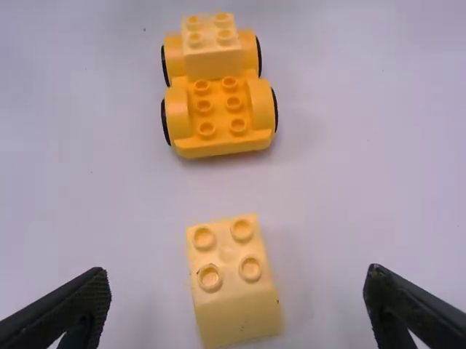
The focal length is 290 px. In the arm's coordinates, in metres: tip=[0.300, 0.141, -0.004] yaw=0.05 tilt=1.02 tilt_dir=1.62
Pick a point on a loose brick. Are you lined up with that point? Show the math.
Loose brick: pixel (231, 280)
Where the gripper would land, going straight down: (236, 291)
Gap right in the image ≈ -0.002 m
Gap up in the image ≈ 0.004 m
Image right, in the arm's axes = (cos(yaw), sin(yaw)) = (cos(0.05), sin(0.05)) = (0.999, 0.050)
Image up, in the arm's axes = (-sin(yaw), cos(yaw)) = (-0.050, 0.999)
Move = gap right × image right + gap up × image up = -0.002 × (0.999, 0.050) + 0.004 × (-0.050, 0.999) = (-0.002, 0.004) m
Goal = tip + move = (0.300, 0.141) + (-0.002, 0.004) = (0.298, 0.145) m
Distance to move = √((-0.002)² + 0.004²) = 0.004 m
Lined up (within 0.02 m)? 0.004 < 0.02, so yes
